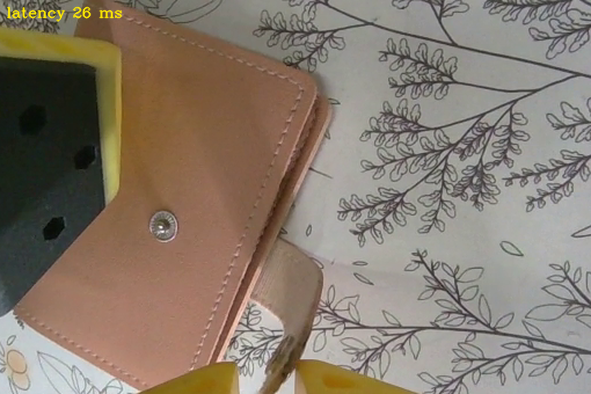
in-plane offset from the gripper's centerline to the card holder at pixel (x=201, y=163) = left by 17 millimeters and up by 31 millimeters
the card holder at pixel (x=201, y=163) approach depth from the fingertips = 49 millimeters
